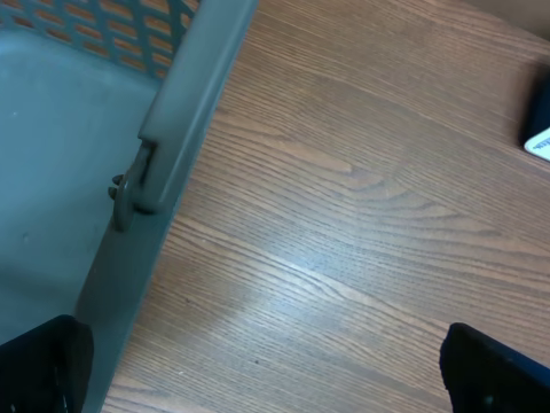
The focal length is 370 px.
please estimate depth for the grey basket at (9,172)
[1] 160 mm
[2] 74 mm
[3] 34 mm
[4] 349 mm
[4] 349 mm

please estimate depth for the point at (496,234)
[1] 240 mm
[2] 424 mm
[2] 424 mm

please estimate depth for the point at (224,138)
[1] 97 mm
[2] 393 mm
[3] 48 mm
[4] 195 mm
[2] 393 mm

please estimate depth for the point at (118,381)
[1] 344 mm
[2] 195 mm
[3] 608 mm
[1] 344 mm

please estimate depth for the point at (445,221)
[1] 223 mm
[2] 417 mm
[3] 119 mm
[2] 417 mm

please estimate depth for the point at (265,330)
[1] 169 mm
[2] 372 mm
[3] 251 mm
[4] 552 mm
[2] 372 mm

